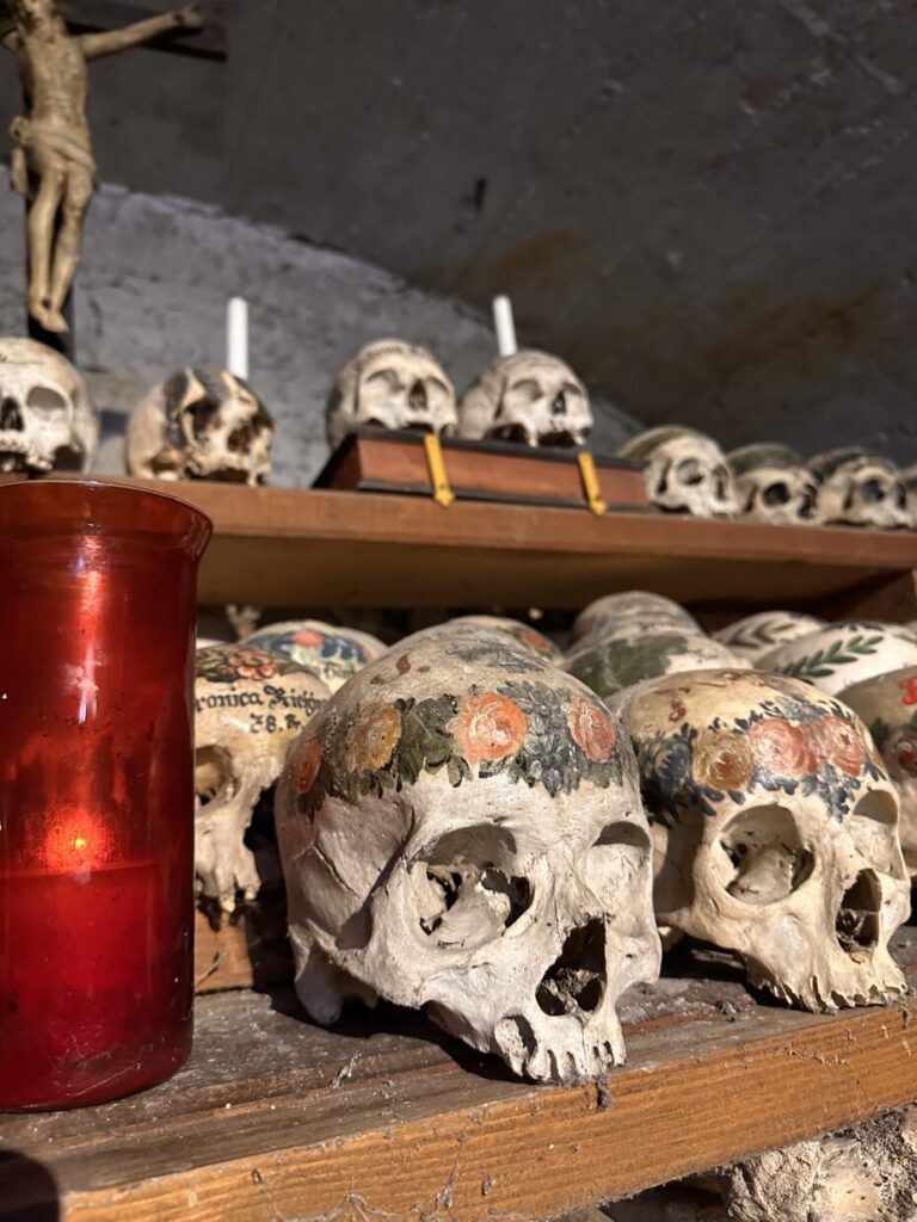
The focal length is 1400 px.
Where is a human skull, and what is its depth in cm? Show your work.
Pixel: (471, 856)
Endpoints: (379, 661), (580, 1079)
Size in the image = √((580 - 379)² + (1079 - 661)²) = 464 px
Real size ≈ 17.0 cm
Depth = focal length × real size / size in the image = 1400 × 17.0 / 464 = 51.3 cm
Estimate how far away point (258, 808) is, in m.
0.619
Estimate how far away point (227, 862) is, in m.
0.596
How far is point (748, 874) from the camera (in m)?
0.593
